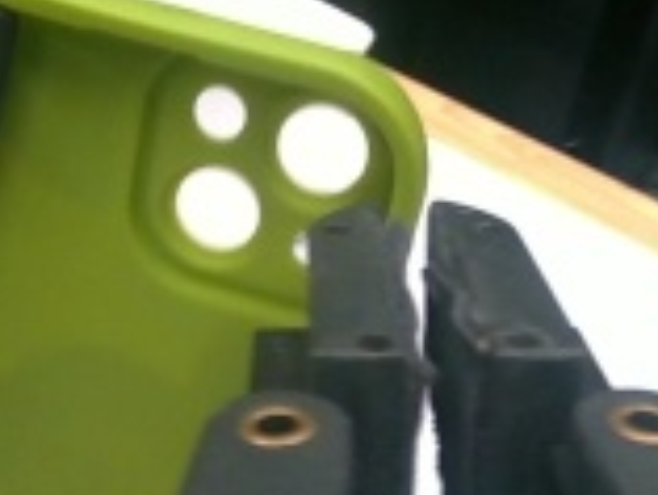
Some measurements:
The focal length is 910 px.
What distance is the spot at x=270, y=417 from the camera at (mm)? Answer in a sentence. The camera is 72 millimetres from the spot at x=270, y=417.
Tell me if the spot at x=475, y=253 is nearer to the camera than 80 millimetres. no
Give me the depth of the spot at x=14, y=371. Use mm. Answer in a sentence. That's 144 millimetres.
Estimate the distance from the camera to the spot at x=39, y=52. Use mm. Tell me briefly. Roughly 124 millimetres.
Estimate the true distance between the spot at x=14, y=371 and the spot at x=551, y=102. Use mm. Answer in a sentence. I'd say 1525 millimetres.
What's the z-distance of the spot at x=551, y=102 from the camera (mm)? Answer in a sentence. The camera is 1580 millimetres from the spot at x=551, y=102.
